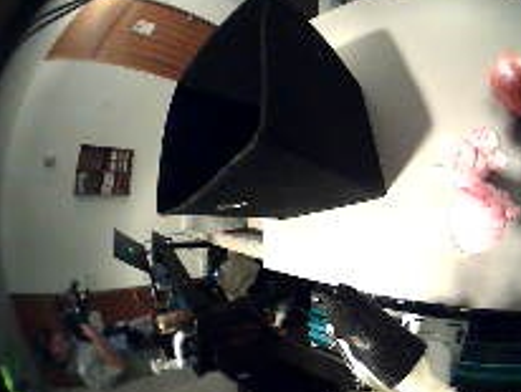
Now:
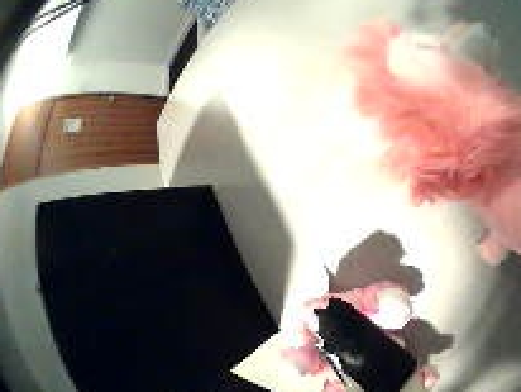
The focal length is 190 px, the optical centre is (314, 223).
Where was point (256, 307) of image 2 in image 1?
[378, 166]
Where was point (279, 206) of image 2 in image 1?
[428, 103]
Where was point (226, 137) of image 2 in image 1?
[388, 57]
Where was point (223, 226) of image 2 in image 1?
[365, 107]
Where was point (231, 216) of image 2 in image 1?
[375, 103]
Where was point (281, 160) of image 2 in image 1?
[437, 82]
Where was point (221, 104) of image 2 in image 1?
[387, 39]
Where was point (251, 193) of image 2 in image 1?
[405, 92]
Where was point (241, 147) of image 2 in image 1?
[403, 66]
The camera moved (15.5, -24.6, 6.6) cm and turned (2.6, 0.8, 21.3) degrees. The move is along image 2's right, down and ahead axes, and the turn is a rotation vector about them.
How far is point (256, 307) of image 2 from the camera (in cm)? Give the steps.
Same point in image 1: (378, 166)
Lens distortion: too large to triangulate
Estimated depth ≈ 26.4 cm
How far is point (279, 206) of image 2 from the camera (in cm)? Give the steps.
Same point in image 1: (428, 103)
Lens distortion: too large to triangulate
Estimated depth ≈ 22.7 cm
